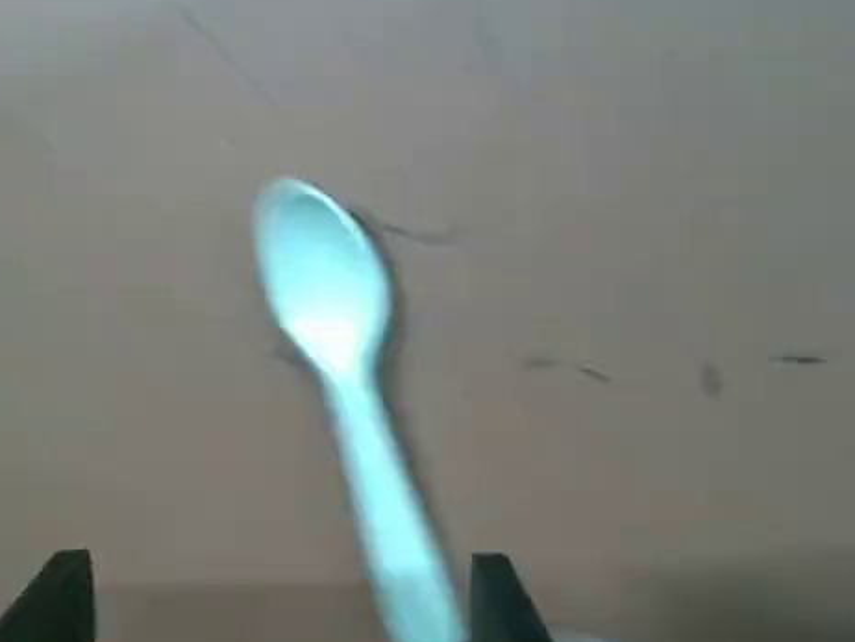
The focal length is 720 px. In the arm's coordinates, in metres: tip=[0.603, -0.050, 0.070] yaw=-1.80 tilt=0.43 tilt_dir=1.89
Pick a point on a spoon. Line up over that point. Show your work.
Spoon: pixel (354, 396)
Where the gripper would land: (380, 427)
Offset right in the image ~ -0.008 m
Offset up in the image ~ 0.008 m
Image right, in the arm's axes = (cos(yaw), sin(yaw)) = (cos(-1.80), sin(-1.80)) = (-0.227, -0.974)
Image up, in the arm's axes = (-sin(yaw), cos(yaw)) = (0.974, -0.227)
Move = offset right * image right + offset up * image up = -0.008 * (-0.227, -0.974) + 0.008 * (0.974, -0.227) = (0.010, 0.006) m
Target = tip + move = (0.603, -0.050) + (0.010, 0.006) = (0.613, -0.044) m
Length of the move = sqrt(0.010**2 + 0.006**2) = 0.012 m
Already lined up (within 0.02 m)? 0.012 < 0.02, so yes
